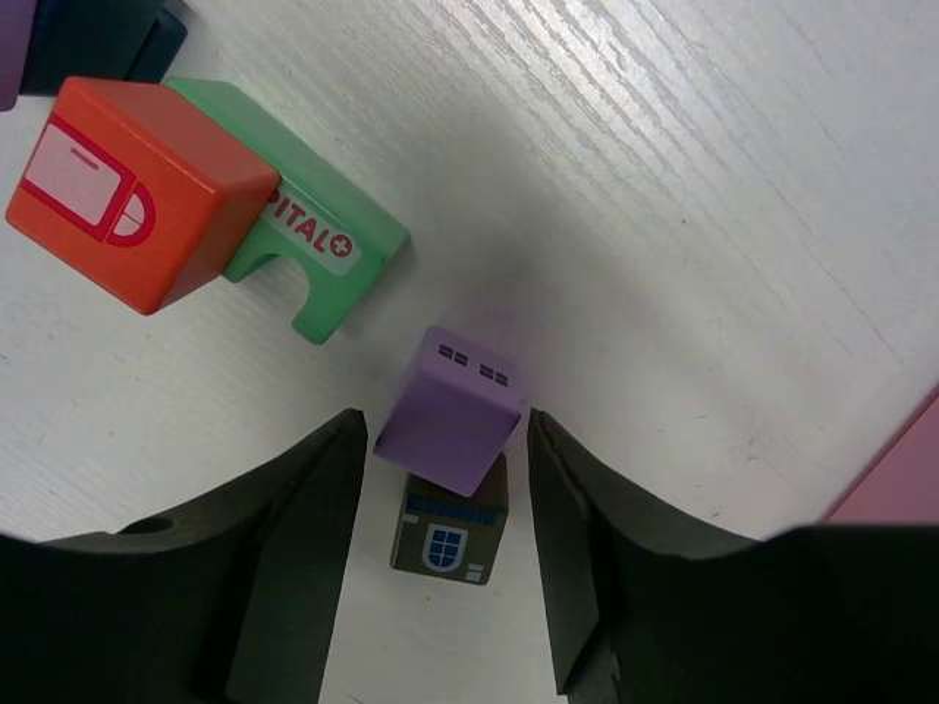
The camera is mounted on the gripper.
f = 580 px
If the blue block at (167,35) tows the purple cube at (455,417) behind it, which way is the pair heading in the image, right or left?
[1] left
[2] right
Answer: [1] left
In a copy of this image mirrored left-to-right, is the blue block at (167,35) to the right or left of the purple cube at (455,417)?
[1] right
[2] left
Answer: [1] right
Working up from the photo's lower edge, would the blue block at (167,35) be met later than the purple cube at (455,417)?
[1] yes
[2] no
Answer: [1] yes
